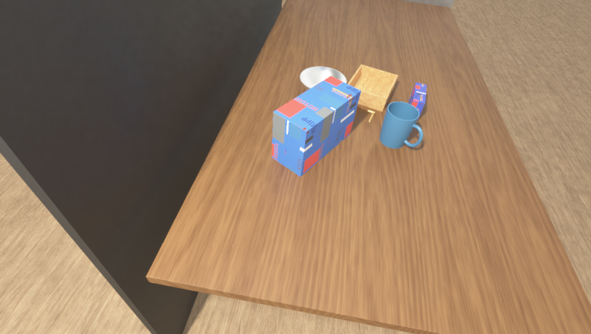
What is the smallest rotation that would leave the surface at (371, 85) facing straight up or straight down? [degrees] 0 deg.
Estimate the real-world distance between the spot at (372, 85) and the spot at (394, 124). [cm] 33.3 cm.
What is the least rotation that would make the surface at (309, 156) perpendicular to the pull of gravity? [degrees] 90 deg.
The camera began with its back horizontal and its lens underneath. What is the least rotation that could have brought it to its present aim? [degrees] 43 deg.
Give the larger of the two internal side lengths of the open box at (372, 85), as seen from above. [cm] 16.0 cm.
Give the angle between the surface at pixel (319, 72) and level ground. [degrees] 61 deg.
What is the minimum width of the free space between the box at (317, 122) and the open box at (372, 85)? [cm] 14.5 cm.
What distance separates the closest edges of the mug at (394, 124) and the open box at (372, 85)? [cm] 9.9 cm.
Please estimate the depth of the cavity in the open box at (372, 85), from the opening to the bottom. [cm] 4.3 cm.
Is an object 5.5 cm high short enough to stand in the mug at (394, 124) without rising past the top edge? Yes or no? Yes.
